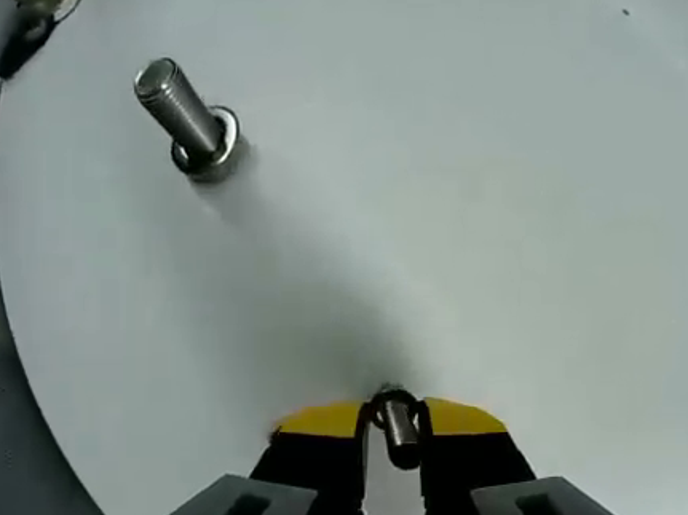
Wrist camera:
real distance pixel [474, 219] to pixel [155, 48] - 238 millimeters
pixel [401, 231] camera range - 145 millimeters
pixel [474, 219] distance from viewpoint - 144 millimeters
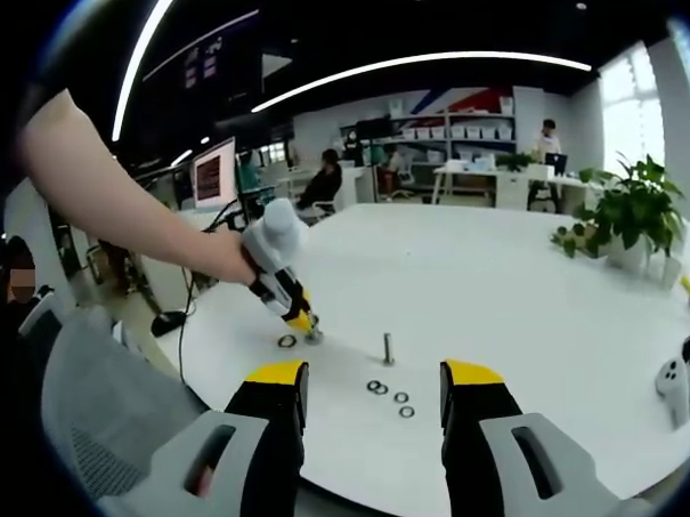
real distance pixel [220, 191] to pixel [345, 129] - 5698 millimeters
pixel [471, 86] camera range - 3753 millimeters
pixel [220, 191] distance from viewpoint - 765 millimeters
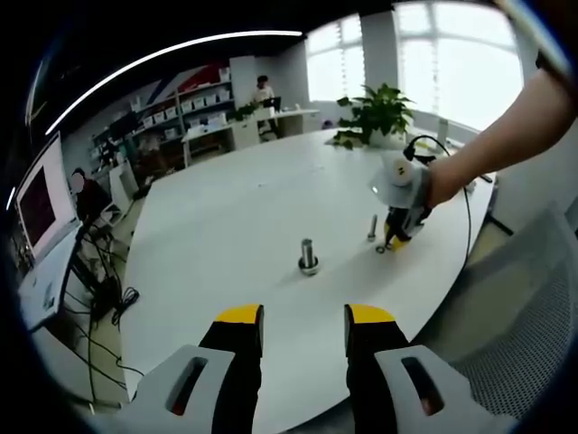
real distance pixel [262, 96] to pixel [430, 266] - 4432 millimeters
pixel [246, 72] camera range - 3910 millimeters
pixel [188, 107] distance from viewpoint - 3622 millimeters
